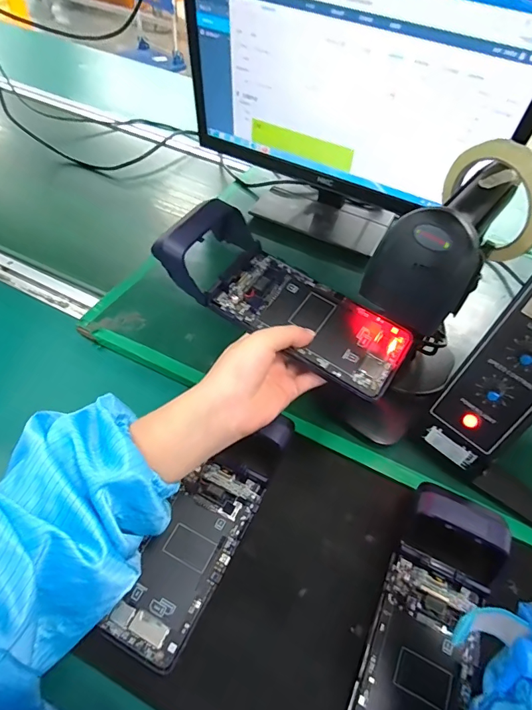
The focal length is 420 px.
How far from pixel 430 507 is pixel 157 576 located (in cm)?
24.0

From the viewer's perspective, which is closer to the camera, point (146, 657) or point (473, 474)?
point (146, 657)

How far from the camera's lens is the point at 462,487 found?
411mm

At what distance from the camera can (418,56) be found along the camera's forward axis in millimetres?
455

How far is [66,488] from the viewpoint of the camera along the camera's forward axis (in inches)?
11.23

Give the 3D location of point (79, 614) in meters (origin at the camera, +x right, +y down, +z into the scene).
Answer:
(-0.131, 0.182, 0.293)

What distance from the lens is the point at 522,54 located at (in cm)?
41.1

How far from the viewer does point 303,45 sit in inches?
19.77

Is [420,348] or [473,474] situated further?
[420,348]

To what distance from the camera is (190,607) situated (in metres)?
0.334

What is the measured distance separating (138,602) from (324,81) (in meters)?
0.602

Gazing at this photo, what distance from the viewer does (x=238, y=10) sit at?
50.3 cm

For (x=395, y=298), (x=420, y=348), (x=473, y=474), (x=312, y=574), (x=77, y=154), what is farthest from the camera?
(x=77, y=154)

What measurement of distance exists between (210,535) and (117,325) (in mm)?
279

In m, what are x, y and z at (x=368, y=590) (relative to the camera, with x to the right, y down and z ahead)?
(0.087, 0.201, 0.357)

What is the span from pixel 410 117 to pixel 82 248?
1.915 ft

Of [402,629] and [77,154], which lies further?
[77,154]

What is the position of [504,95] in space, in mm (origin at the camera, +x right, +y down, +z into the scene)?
(250, -272, 439)

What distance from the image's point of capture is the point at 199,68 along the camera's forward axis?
1.919ft

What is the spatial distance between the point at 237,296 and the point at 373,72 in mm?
345

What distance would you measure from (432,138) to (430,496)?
1.352ft

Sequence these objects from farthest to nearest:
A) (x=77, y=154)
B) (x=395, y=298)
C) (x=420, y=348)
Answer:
(x=77, y=154) > (x=420, y=348) > (x=395, y=298)

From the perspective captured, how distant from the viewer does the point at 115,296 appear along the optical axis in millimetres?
546
